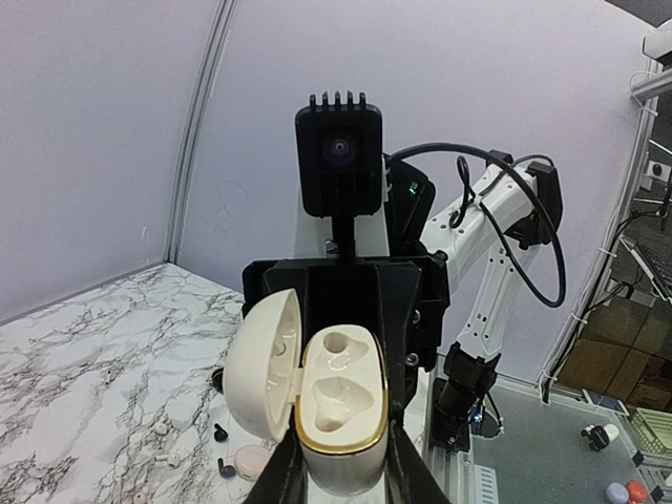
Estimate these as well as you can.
<question>Which has the larger distance to the camera, the spot at x=534, y=42 or the spot at x=342, y=150? Reply in plain English.</question>
<answer>Comparing the spot at x=342, y=150 and the spot at x=534, y=42, the more distant object is the spot at x=534, y=42.</answer>
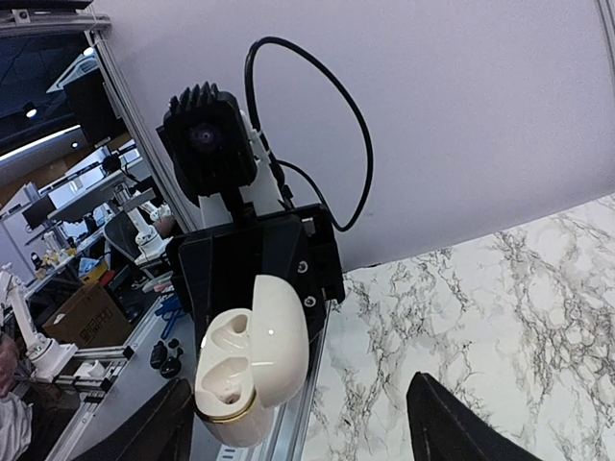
<question>Which has the larger distance to the camera, the spot at x=570, y=264 or the spot at x=447, y=134? Reply in plain English.</question>
<answer>Comparing the spot at x=447, y=134 and the spot at x=570, y=264, the more distant object is the spot at x=447, y=134.</answer>
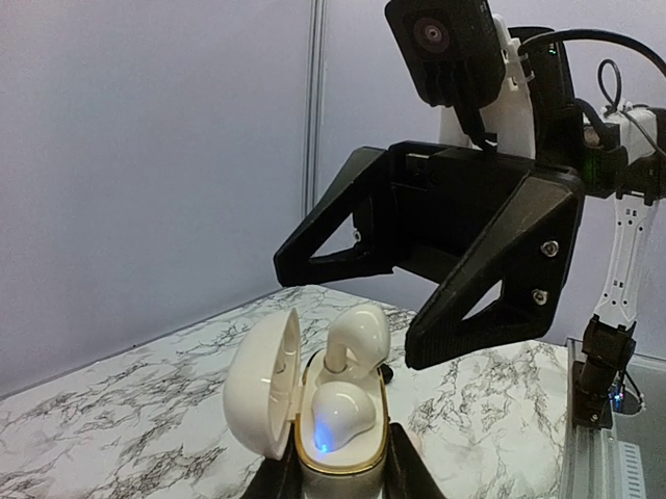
<question>Which has the larger distance to the camera, the spot at x=57, y=191 or the spot at x=129, y=226? Reply in plain English.</question>
<answer>Comparing the spot at x=129, y=226 and the spot at x=57, y=191, the more distant object is the spot at x=129, y=226.</answer>
